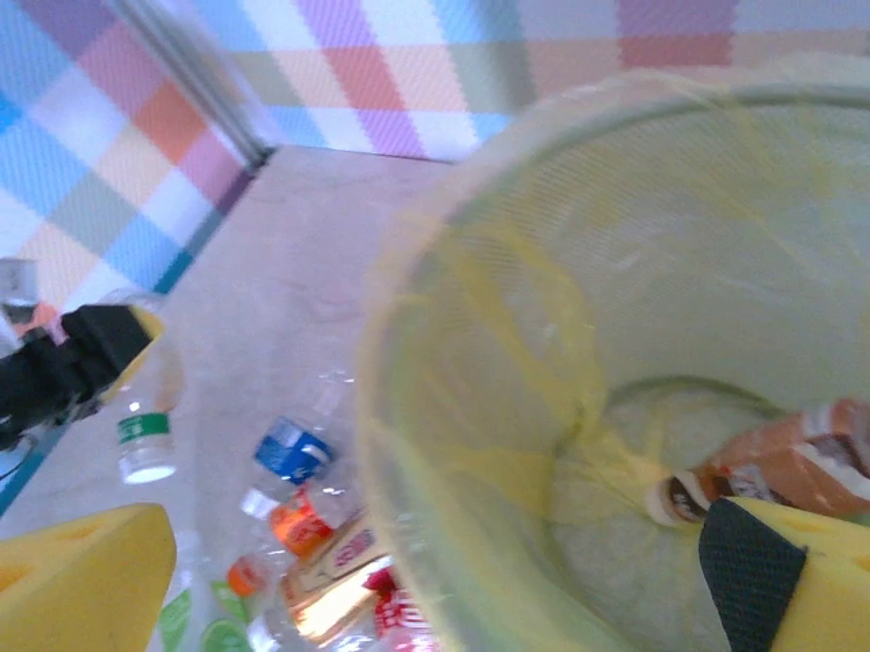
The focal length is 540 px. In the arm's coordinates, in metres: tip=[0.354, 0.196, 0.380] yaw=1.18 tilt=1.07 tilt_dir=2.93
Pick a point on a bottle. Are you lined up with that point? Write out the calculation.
Bottle: pixel (805, 461)
Going straight down, the gripper lands at: (537, 602)
Error right in the picture ≈ 0.134 m
Error up in the picture ≈ 0.075 m
Picture right, in the arm's axes = (cos(yaw), sin(yaw)) = (cos(1.18), sin(1.18)) = (0.381, 0.925)
Picture up, in the arm's axes = (-sin(yaw), cos(yaw)) = (-0.925, 0.381)
Move = error right × picture right + error up × picture up = 0.134 × (0.381, 0.925) + 0.075 × (-0.925, 0.381) = (-0.018, 0.153) m
Target = tip + move = (0.354, 0.196) + (-0.018, 0.153) = (0.336, 0.349) m
Distance to move = √((-0.018)² + 0.153²) = 0.154 m
Lined up (within 0.02 m)? 0.154 ≥ 0.02, so no
